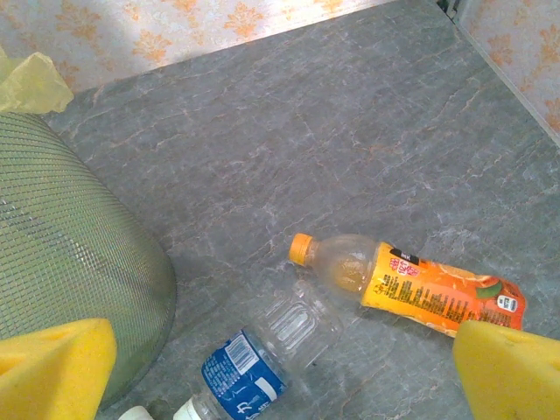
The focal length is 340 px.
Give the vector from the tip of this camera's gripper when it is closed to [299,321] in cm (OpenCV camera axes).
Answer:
(1.3, 6.1, 19.5)

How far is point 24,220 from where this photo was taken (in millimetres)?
169

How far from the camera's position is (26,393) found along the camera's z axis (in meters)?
0.063

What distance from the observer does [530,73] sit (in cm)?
48.0

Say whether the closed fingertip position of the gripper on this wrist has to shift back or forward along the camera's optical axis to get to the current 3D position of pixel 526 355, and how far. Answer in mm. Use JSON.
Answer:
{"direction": "back", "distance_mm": 23}

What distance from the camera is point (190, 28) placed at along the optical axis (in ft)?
1.642

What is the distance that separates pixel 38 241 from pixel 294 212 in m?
0.265

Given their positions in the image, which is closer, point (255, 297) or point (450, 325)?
point (450, 325)

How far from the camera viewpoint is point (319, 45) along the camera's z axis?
1.719ft

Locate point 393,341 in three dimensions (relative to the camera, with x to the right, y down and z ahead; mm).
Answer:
(106, 130, 329)

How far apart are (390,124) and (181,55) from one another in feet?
1.109

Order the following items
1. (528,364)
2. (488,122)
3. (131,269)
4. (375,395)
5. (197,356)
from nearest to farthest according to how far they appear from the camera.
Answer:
(528,364)
(131,269)
(375,395)
(197,356)
(488,122)

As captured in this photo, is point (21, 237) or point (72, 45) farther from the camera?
point (72, 45)

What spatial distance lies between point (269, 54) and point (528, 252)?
43.1cm

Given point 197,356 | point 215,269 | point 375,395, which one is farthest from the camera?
point 215,269

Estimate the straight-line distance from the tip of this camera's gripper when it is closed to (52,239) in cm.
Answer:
16.1

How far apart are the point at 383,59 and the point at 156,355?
48.1cm

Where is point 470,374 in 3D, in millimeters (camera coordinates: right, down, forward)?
(48, 43, 87)

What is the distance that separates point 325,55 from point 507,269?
375 mm

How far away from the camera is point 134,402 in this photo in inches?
12.88

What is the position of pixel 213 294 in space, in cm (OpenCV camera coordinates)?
(-7.5, 9.4, 36.7)

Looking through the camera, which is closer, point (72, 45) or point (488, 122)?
point (488, 122)

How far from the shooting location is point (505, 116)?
1.417ft

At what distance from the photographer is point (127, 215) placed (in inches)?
11.75

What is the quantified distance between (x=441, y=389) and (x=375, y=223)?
0.560 feet

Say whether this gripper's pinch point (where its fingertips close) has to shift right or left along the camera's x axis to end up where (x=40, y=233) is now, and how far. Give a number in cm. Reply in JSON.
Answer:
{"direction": "left", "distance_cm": 12.9}

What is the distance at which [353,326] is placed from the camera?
33.9 cm
